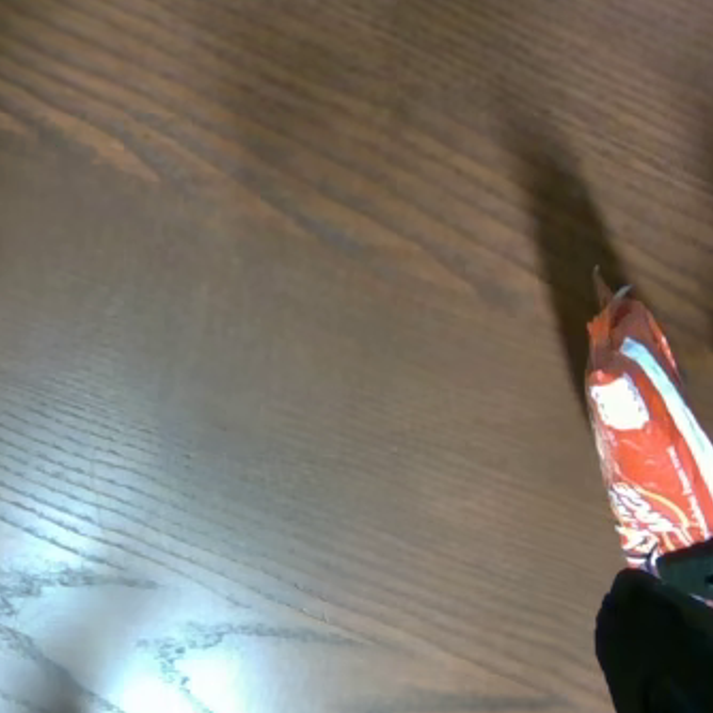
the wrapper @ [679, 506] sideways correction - Right 15 centimeters
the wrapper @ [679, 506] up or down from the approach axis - Down
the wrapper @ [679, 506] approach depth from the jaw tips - 13 centimeters
